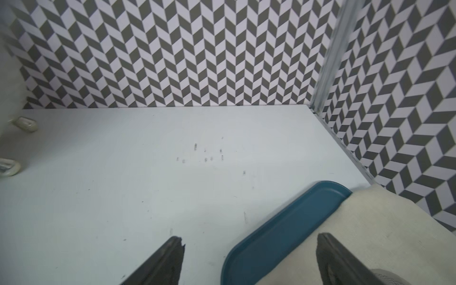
- forward TCP travel left to the cream cloth near (382, 221): 7.1 cm
- forward TCP travel left to the blue tray near (284, 221): 8.2 cm
- hand lateral shift for the blue tray near (284, 221): right by 6.0 cm
- left or right from the fingertips to the cream cloth near (382, 221): right
